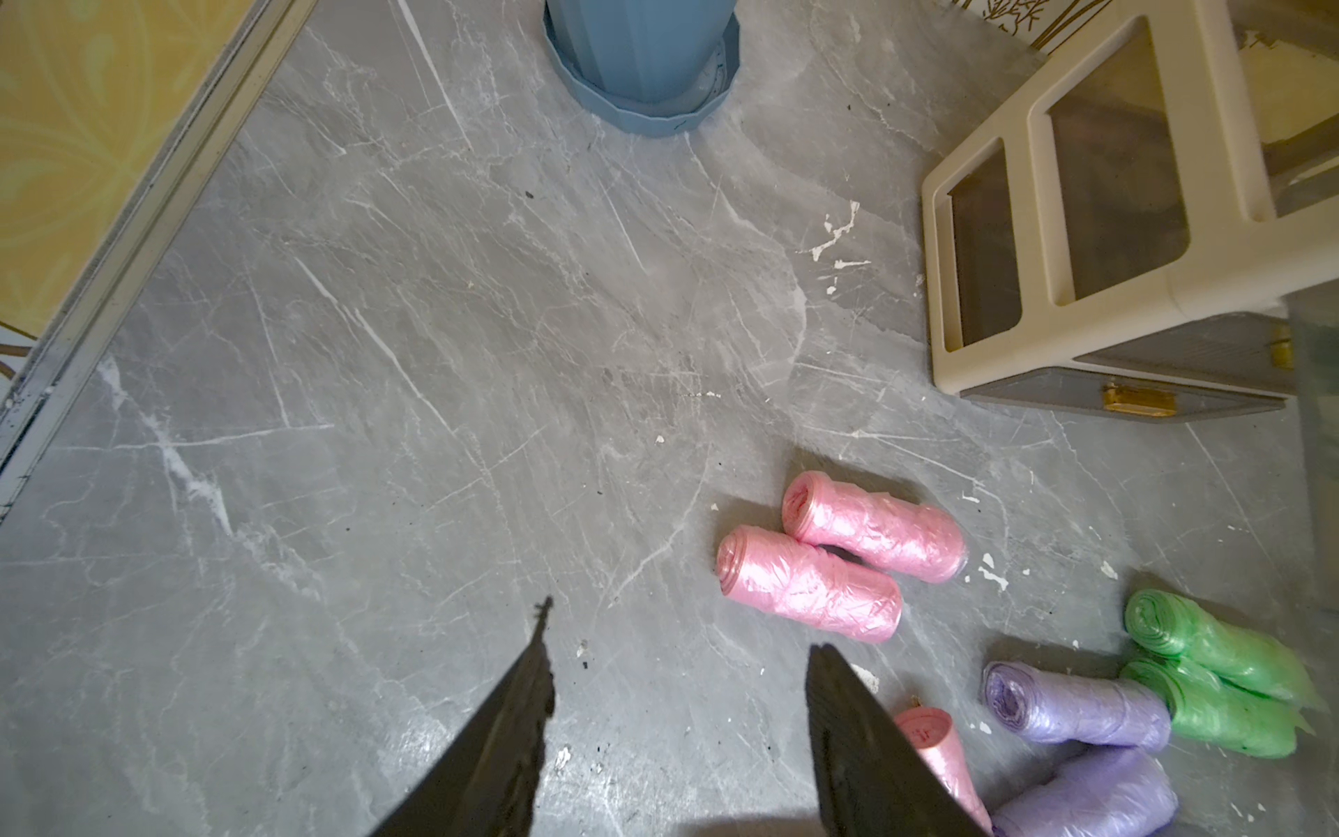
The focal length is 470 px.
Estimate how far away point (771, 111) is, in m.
0.34
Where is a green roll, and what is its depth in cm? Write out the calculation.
Location: (1224, 716)
Endpoints: (1199, 740), (1225, 682)
Size in the image = sqrt((1225 - 1199)^2 + (740 - 682)^2) = 64 px
Real size ≈ 4.0 cm
Distance = focal length * real size / size in the image = 470 * 4.0 / 64 = 29.4 cm
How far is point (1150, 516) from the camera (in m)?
0.34
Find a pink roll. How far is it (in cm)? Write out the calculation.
Location: (778, 573)
Endpoints: (717, 554), (900, 615)
Size in the image = sqrt((900 - 717)^2 + (615 - 554)^2) = 193 px
Real size ≈ 10.4 cm
Distance = focal length * real size / size in the image = 470 * 10.4 / 193 = 25.3 cm
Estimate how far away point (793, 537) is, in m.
0.27
